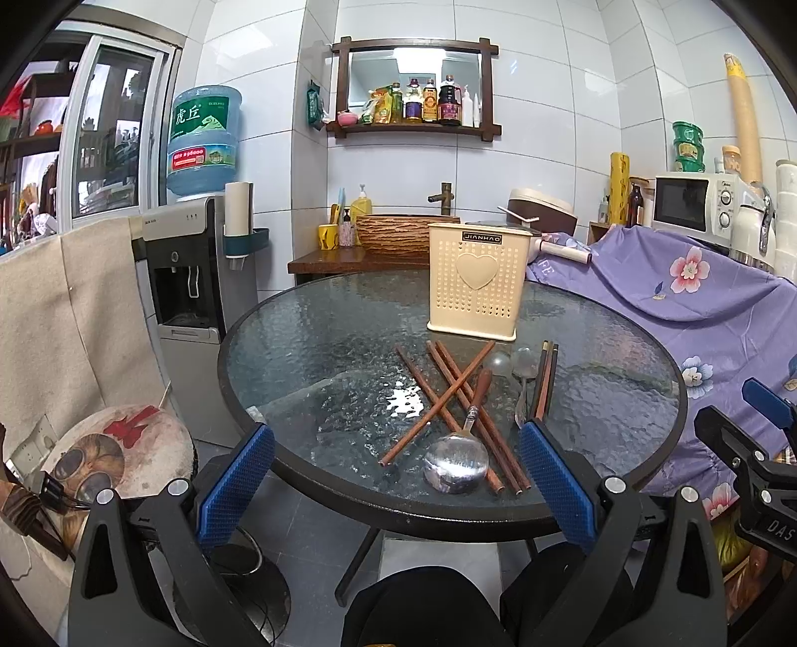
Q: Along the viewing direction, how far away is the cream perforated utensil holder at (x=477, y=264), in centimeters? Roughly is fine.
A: around 39 centimeters
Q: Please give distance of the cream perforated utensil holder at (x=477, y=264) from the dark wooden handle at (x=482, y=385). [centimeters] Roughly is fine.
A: around 18 centimeters
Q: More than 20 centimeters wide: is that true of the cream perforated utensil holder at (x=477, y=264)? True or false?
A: false
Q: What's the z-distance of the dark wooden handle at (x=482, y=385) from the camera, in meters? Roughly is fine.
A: around 0.29 meters
